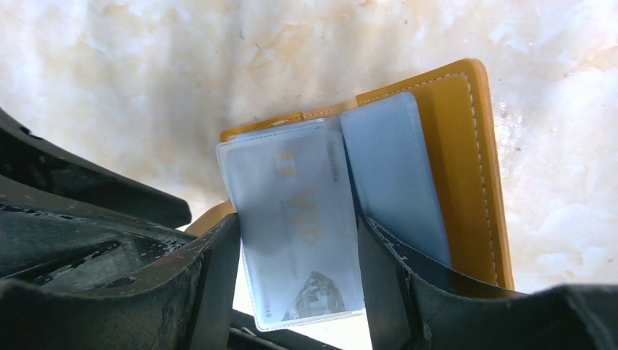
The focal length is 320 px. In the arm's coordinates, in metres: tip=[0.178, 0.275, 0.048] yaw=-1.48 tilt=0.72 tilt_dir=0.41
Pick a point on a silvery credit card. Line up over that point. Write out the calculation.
Silvery credit card: pixel (284, 167)
Spot straight below the gripper: (300, 220)
Gap right in the picture ≈ -0.007 m
Gap up in the picture ≈ 0.025 m
Picture right, in the arm's axes = (cos(yaw), sin(yaw)) = (cos(-1.48), sin(-1.48)) = (0.091, -0.996)
Picture up, in the arm's axes = (-sin(yaw), cos(yaw)) = (0.996, 0.091)
Move = gap right · picture right + gap up · picture up = -0.007 · (0.091, -0.996) + 0.025 · (0.996, 0.091) = (0.024, 0.009) m
Goal = tip + move = (0.178, 0.275) + (0.024, 0.009) = (0.202, 0.284) m
Length of the move = √(0.024² + 0.009²) = 0.026 m
Lined up already (within 0.02 m)? 0.026 ≥ 0.02, so no
